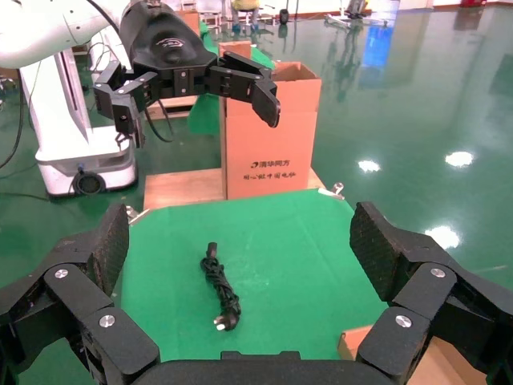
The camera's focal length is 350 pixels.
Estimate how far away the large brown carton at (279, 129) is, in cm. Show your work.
Actual size ≈ 39.7 cm
Endpoints: (223, 131), (315, 129)
Size in the image = sqrt((315 - 223)^2 + (131 - 129)^2) = 92 px
Depth = focal length * actual size / size in the image = 350 * 39.7 / 92 = 151.0 cm
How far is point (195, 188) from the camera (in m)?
2.233
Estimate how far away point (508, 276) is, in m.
1.450
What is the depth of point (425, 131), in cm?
249.8
